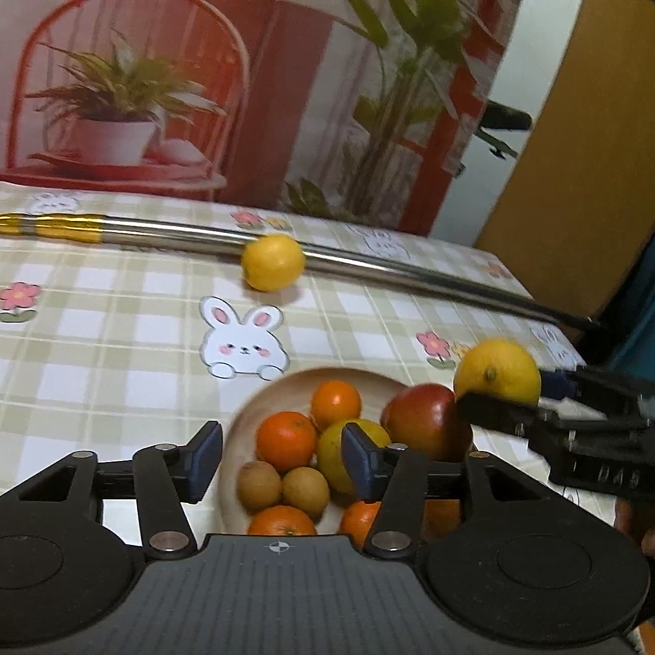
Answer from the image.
Prompt: If you pan a magnifier upward starting at the photo's bottom edge, which of the yellow fruit @ x=274, y=258 or the red apple does it pass over first?
Response: The red apple

Prompt: Suppose the red apple and the yellow fruit @ x=274, y=258 trade spots. Would the red apple then be the one farther right in the image?
Response: No

Prompt: Subtracting the camera distance of the red apple from that of the yellow fruit @ x=274, y=258, is the result negative or positive?
Response: Positive

Prompt: Reading the scene right to left like a line of text, which comes first, the red apple or the yellow fruit @ x=274, y=258?
Response: The red apple

